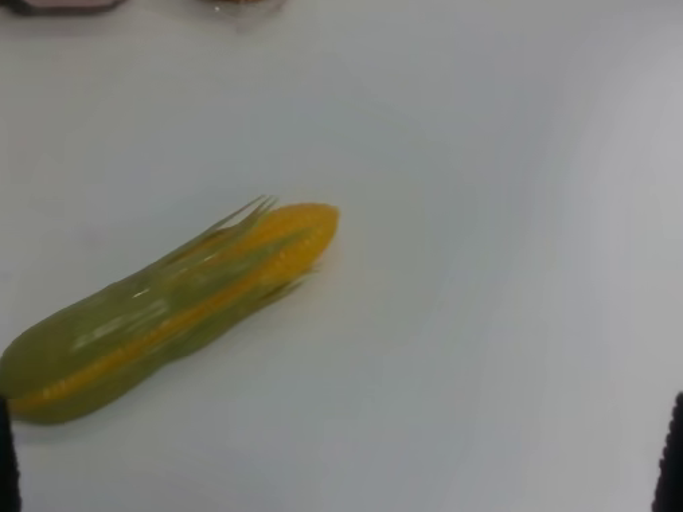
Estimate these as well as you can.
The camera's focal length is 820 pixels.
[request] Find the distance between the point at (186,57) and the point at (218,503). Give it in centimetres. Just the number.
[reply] 30.2
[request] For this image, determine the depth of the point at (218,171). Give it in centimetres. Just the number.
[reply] 48.7
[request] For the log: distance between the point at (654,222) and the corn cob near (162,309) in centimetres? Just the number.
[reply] 27.4
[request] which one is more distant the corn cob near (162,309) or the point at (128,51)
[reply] point at (128,51)
